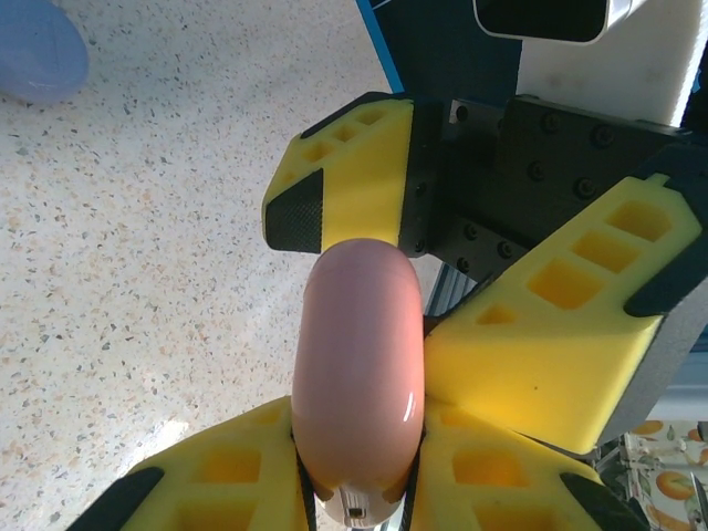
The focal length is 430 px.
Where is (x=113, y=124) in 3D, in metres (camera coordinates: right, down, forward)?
(-0.128, -0.075, 0.228)

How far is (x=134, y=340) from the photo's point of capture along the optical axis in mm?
217

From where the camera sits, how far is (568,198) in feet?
0.427

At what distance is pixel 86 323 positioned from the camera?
0.199m

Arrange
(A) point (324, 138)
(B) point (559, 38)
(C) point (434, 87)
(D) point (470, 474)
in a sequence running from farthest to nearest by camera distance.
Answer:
(C) point (434, 87), (A) point (324, 138), (B) point (559, 38), (D) point (470, 474)

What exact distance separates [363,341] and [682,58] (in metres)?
0.114

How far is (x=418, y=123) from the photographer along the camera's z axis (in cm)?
14.5

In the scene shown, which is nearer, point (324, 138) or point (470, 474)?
point (470, 474)

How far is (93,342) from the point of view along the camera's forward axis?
0.657 feet

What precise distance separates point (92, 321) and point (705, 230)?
227 millimetres

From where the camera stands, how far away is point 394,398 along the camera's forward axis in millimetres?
60

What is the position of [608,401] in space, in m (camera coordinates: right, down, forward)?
(0.046, 0.025, 0.078)

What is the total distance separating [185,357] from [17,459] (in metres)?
0.085

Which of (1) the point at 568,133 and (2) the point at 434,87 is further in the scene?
(2) the point at 434,87

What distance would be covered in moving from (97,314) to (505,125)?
19.6 cm

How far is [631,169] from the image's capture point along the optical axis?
113 millimetres

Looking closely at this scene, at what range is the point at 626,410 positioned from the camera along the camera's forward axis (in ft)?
0.288

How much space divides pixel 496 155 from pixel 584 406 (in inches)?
3.70

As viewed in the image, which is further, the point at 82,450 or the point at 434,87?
the point at 434,87

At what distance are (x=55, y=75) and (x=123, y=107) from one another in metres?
0.046

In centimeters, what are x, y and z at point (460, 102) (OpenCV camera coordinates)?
(4.0, -6.1, 16.2)

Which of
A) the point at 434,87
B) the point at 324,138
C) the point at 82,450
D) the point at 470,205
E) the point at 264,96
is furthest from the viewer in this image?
the point at 434,87

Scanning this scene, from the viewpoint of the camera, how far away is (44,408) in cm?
17.9
